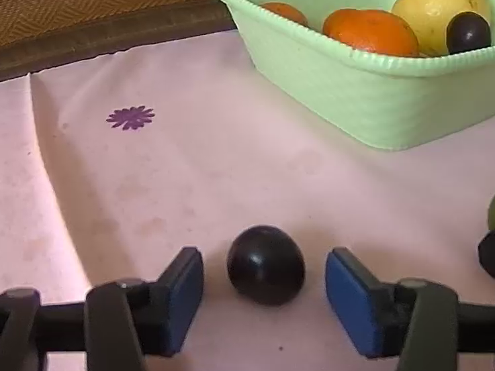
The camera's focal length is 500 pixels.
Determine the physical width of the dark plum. That'd be about 2.4 cm.
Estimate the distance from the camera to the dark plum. It's 14.8 cm away.
